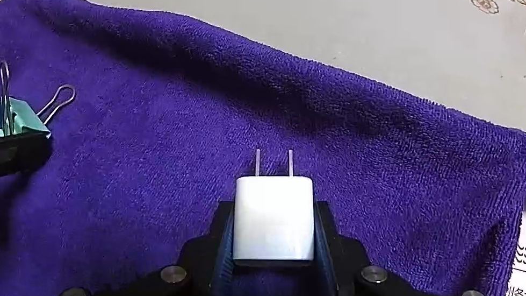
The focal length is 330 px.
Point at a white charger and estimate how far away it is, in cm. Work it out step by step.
Position in the image: (273, 209)
Edges: (235, 205), (313, 205)
Size in pixels = 313 - 235 = 78 px
True size ≈ 2.5 cm
Distance from the camera = focal length × true size / size in pixels = 330 × 2.5 / 78 = 10.6 cm
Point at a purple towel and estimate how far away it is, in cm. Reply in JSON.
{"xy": [172, 112], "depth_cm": 15.4}
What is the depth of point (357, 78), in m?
0.12
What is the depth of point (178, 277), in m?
0.07
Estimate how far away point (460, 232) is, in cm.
9.7
